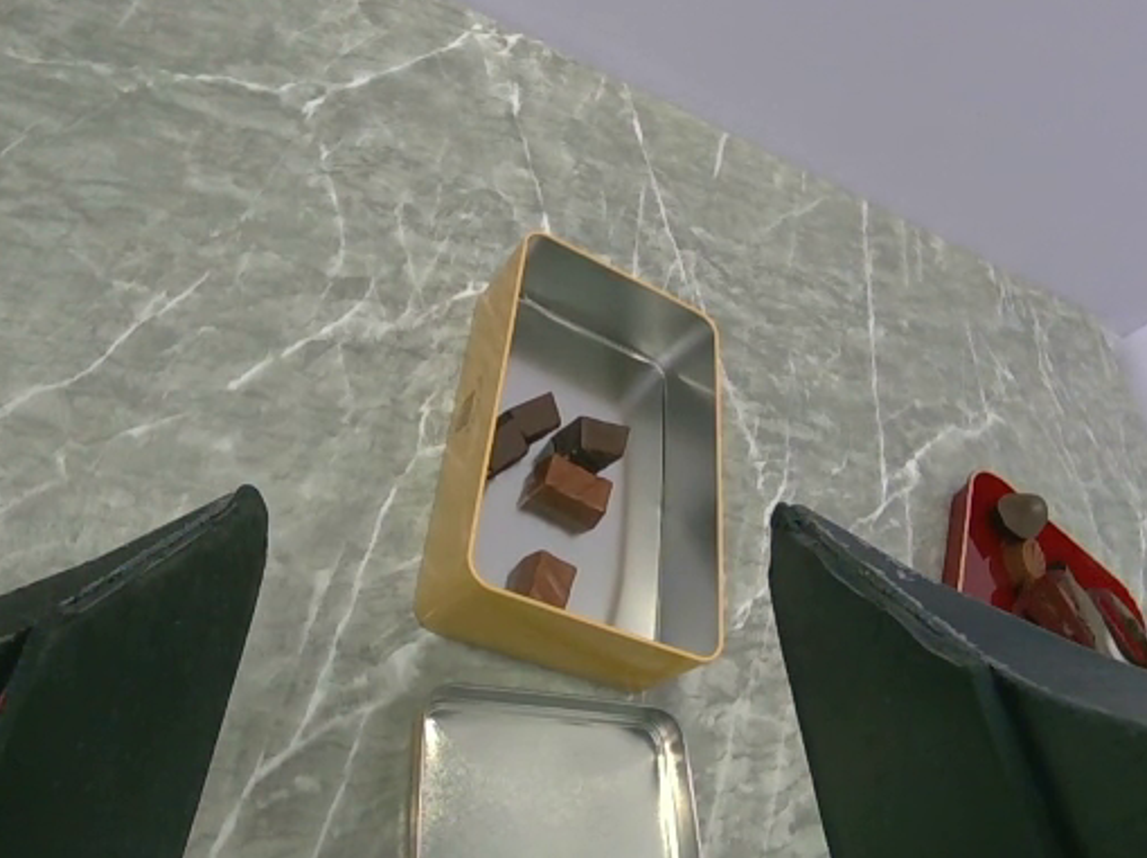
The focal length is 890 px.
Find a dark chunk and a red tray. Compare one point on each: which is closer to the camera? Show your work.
Dark chunk: at (544, 577), depth ≈ 36.7 cm
Red tray: at (974, 570), depth ≈ 54.7 cm
Depths: 36.7 < 54.7
Closer to the camera: dark chunk
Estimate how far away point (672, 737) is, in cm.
37.8
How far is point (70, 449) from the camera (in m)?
0.314
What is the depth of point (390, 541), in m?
0.360
